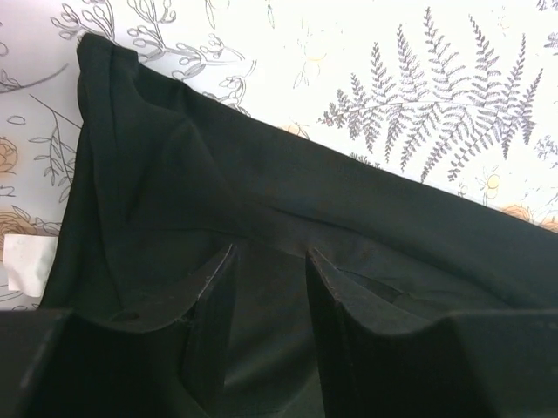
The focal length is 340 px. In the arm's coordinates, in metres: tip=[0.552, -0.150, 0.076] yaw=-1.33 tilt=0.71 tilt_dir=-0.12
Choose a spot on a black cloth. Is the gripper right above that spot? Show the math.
Black cloth: at (183, 178)
Spot straight below the gripper: (246, 227)
Offset right in the image ≈ -0.033 m
Offset up in the image ≈ 0.029 m
Image right, in the arm's axes = (cos(yaw), sin(yaw)) = (cos(-1.33), sin(-1.33)) = (0.238, -0.971)
Image up, in the arm's axes = (-sin(yaw), cos(yaw)) = (0.971, 0.238)
Move = offset right · image right + offset up · image up = -0.033 · (0.238, -0.971) + 0.029 · (0.971, 0.238) = (0.020, 0.039) m
New position = tip + move = (0.552, -0.150) + (0.020, 0.039) = (0.572, -0.111) m
Distance to move = √(0.020² + 0.039²) = 0.044 m
Lined up (within 0.02 m)? 0.044 ≥ 0.02, so no
